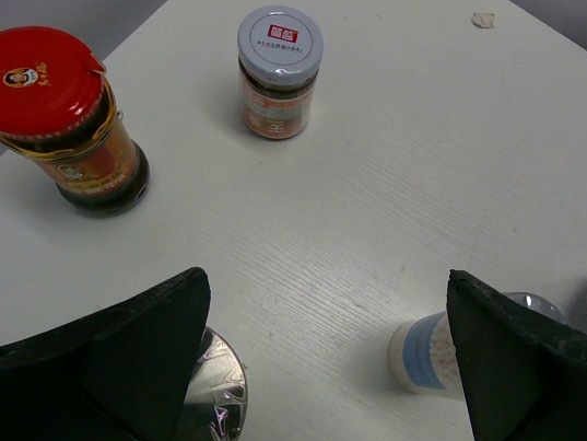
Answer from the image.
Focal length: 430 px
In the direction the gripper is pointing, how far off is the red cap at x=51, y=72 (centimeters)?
12.1

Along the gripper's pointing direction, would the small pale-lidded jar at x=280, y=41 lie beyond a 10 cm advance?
yes

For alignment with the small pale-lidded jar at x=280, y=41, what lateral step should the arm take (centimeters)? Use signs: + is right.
-4.0

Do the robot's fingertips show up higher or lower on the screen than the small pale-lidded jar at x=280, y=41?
lower

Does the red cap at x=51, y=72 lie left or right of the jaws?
left

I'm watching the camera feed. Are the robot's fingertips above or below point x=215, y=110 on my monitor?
below

